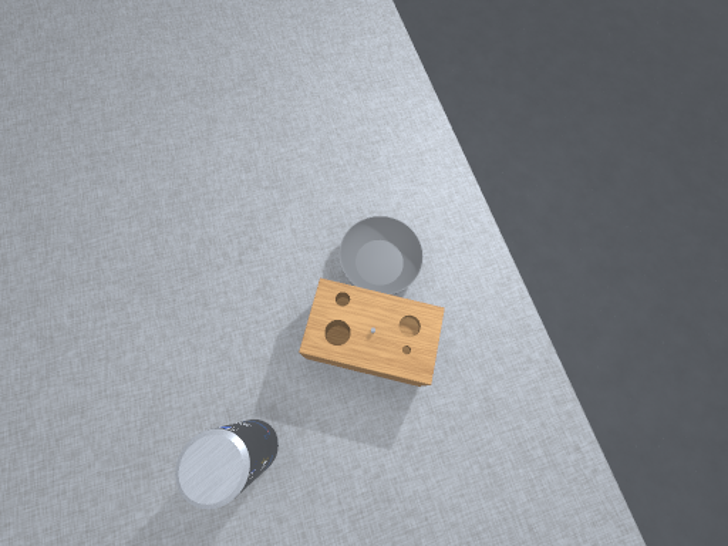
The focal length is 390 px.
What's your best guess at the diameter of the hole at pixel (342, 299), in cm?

about 1.5cm

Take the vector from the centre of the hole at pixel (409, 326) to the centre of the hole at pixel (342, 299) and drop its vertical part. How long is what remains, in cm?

about 7.2cm

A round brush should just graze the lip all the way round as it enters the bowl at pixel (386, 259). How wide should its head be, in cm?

about 9.5cm

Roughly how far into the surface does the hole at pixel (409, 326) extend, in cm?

about 1.1cm

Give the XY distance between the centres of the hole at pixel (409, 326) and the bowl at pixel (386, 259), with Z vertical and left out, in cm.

about 9.2cm

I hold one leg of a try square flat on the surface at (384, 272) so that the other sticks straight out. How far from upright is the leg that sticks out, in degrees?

about 0°

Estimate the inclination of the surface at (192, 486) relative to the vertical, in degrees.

about 89°

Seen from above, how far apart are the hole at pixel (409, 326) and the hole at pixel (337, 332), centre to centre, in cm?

about 7.1cm

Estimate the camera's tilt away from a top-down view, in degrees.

about 18°

